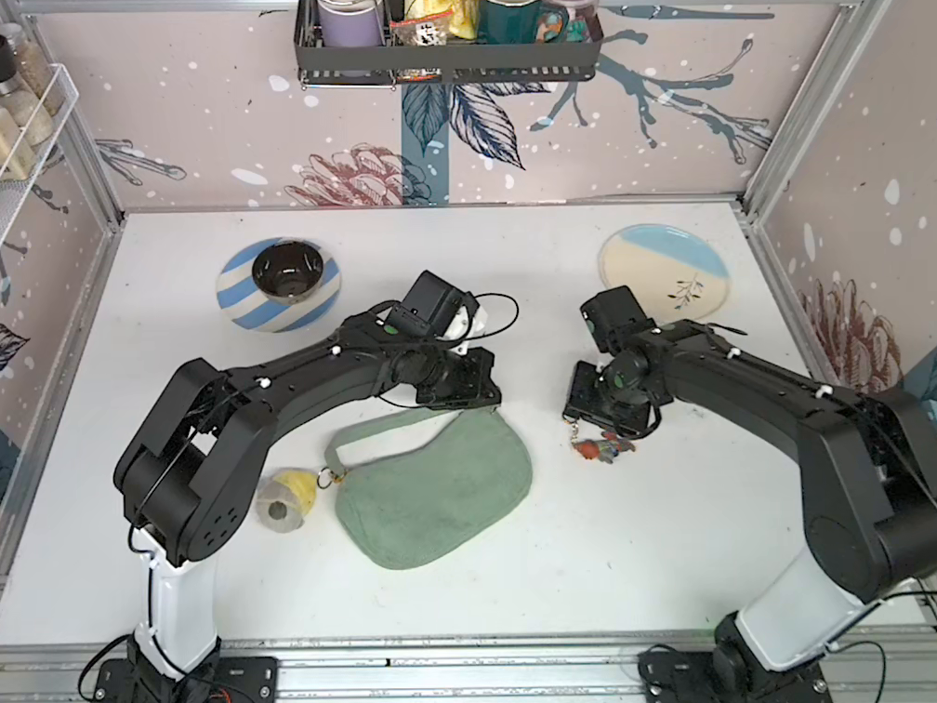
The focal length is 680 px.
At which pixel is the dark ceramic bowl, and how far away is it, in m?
(273, 264), 1.074 m
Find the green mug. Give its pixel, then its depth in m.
(514, 6), 0.812 m
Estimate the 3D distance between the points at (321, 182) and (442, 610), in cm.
74.3
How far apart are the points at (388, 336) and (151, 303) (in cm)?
55.6
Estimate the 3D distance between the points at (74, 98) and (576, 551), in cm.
90.4
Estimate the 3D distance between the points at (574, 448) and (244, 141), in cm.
73.7
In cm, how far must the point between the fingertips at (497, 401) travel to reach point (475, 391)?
11.3
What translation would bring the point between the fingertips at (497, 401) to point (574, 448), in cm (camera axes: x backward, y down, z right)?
-3.6, 7.2, 11.1
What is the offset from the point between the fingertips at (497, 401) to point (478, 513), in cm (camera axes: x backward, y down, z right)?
1.9, 14.1, -2.8
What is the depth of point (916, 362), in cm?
89.7
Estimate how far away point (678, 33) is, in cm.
105.3
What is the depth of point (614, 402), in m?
0.79
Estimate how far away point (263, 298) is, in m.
1.07
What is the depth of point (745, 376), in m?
0.59
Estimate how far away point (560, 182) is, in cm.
125.5
